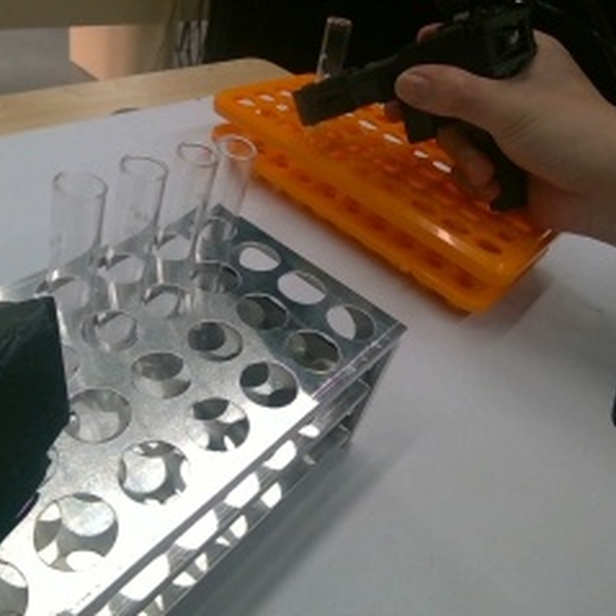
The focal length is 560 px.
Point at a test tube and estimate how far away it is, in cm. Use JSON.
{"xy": [127, 243], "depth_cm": 19.3}
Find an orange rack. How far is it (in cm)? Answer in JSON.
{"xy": [367, 179], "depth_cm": 35.5}
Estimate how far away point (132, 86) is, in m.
0.544
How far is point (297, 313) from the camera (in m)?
0.204
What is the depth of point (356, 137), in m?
0.396
